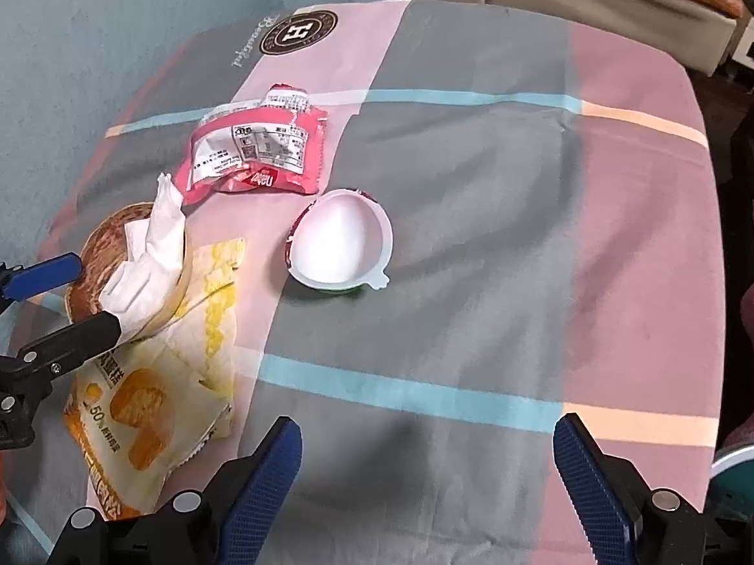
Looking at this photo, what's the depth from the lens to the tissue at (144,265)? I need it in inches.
7.0 inches

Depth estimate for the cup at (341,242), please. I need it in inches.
8.1 inches

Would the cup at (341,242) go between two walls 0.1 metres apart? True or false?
True

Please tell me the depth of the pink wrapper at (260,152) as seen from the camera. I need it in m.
0.226 metres

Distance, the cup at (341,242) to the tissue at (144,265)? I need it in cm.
11.5 centimetres

